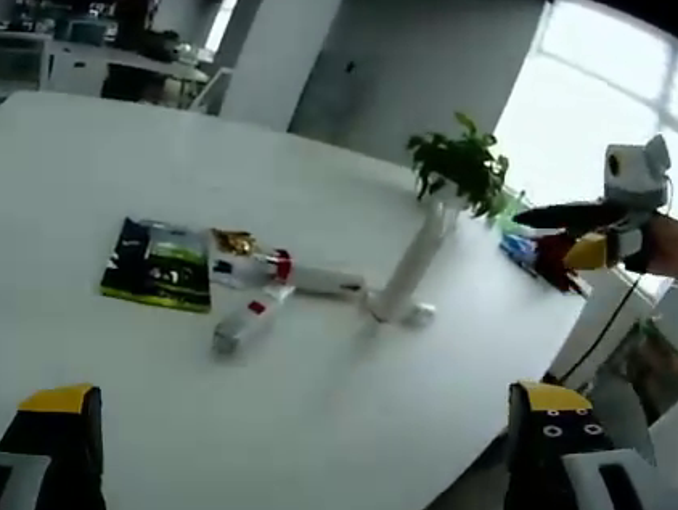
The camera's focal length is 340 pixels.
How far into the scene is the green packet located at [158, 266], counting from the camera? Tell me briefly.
The camera is separated from the green packet located at [158, 266] by 33.8 cm.
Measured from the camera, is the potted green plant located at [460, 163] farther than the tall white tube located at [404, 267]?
yes
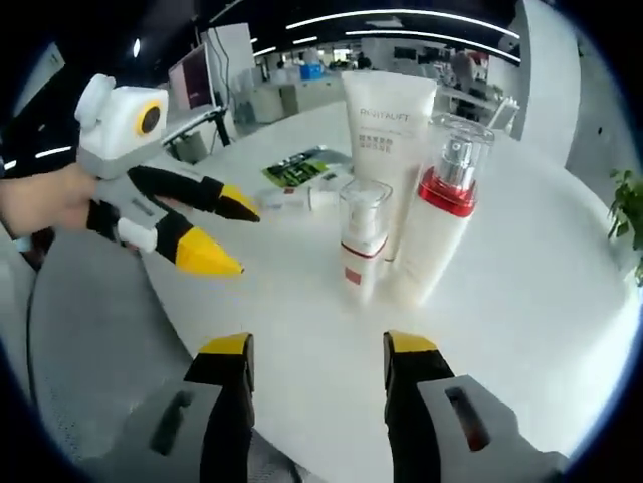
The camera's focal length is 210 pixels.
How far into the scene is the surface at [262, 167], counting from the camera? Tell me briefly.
The camera is separated from the surface at [262, 167] by 43.5 cm.
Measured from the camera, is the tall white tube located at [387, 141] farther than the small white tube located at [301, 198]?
no
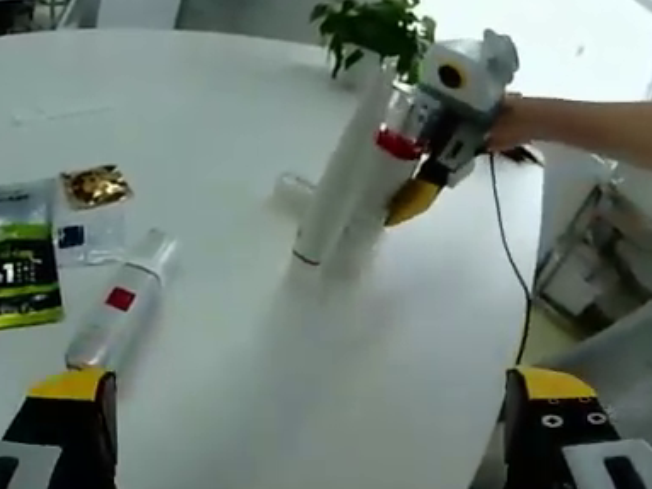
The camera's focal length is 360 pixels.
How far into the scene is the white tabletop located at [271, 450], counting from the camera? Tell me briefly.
The camera is separated from the white tabletop located at [271, 450] by 18.1 cm.
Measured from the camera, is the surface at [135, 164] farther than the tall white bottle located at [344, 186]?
yes
